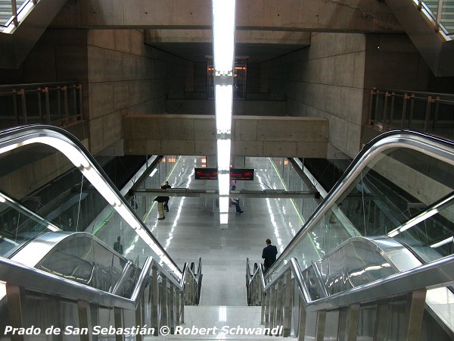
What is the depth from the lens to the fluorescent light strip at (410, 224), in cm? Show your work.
Opposite edges: (388, 236), (437, 209)
Actual size across the line of sight ≈ 35.8 cm
Size in pixels = √((437 − 388)² + (236 − 209)²) = 56 px
Focal length ≈ 460 px
Distance from the camera = focal length × actual size ÷ size in pixels = 460 × 35.8 ÷ 56 = 294.1 cm
